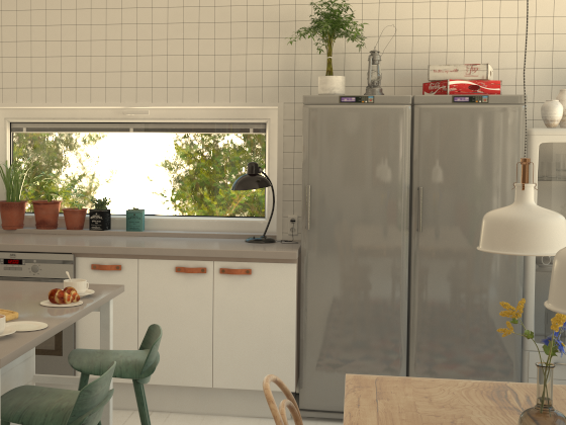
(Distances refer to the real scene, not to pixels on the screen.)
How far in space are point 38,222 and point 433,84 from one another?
8.25 feet

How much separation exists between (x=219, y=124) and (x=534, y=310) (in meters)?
2.11

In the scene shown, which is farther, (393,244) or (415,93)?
(415,93)

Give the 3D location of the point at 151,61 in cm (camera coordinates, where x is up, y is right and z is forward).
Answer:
(92, -80, 537)

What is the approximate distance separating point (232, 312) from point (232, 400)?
50cm

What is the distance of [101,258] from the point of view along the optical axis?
4.91 meters

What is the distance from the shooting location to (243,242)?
5199 millimetres

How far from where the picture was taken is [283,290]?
484 centimetres

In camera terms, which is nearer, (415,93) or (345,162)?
(345,162)

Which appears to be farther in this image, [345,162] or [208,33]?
[208,33]

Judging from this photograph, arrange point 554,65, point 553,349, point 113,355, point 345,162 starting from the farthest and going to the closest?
1. point 554,65
2. point 345,162
3. point 113,355
4. point 553,349

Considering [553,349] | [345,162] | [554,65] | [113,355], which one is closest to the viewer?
[553,349]

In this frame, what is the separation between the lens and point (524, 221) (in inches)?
90.1

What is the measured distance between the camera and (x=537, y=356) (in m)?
4.85

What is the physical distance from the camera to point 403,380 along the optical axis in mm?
2867

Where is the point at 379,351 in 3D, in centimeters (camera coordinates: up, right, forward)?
(-74, 51, 486)

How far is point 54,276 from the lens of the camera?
4911 mm

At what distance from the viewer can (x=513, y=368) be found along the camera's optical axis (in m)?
4.81

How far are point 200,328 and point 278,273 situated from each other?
0.52 meters

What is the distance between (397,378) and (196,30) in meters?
3.06

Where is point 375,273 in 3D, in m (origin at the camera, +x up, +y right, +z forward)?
(-0.32, 0.49, 4.83)

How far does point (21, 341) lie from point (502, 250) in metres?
1.49

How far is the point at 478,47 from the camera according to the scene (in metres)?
5.21
